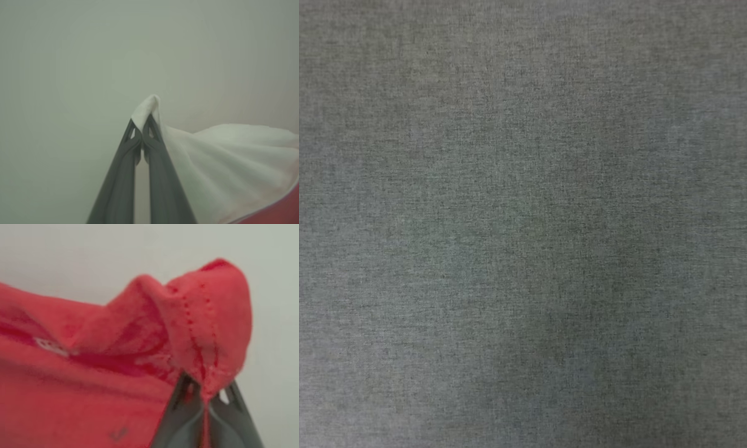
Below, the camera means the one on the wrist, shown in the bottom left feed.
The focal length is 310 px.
1. Is the distance from the camera to the spot at (40, 274) smaller than the distance from the camera to the spot at (200, 257)? (yes/no)
no
2. Straight-line distance, the spot at (166, 233) to the spot at (40, 274)? Measure in cm.
10.5
3. How far away does the spot at (131, 255) sit from the point where this was shot? Measure in cm.
22.5
4. Please tell me the depth of the spot at (166, 233) as seen from the camera. Measure in cm.
21.2
